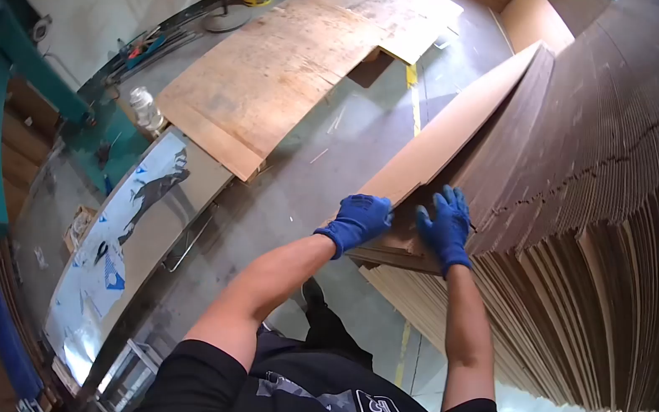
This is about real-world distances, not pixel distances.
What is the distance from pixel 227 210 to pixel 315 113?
0.766m

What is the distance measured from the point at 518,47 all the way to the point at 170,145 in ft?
12.633

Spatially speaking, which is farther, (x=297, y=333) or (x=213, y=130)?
(x=213, y=130)

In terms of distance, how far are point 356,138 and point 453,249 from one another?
3.806ft

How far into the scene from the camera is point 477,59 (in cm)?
200.0

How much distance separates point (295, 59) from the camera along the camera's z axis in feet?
4.240

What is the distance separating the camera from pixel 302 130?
1.452 meters

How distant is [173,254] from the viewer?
1148 mm

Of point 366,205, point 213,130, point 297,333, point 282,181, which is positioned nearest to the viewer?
point 366,205

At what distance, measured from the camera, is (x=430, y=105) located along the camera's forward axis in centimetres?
164.4

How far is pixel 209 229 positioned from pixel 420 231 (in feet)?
3.572

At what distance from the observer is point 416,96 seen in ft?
5.318

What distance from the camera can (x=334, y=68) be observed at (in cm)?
130.0

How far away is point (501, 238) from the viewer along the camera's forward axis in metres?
0.394

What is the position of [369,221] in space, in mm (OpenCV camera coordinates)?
(67, 26, 435)

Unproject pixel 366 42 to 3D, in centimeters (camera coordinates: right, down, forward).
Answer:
(23.5, -103.6, 138.9)

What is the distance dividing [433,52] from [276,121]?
1452 mm

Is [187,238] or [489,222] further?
[187,238]

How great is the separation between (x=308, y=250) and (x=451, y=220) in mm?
272

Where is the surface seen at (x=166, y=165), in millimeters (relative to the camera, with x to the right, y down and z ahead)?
(-817, -204, 1092)

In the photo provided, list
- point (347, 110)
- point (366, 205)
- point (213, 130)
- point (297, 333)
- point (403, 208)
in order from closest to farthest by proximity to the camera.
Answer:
point (366, 205) → point (403, 208) → point (297, 333) → point (213, 130) → point (347, 110)

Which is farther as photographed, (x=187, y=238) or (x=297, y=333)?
(x=187, y=238)

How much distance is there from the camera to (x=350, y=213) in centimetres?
44.6
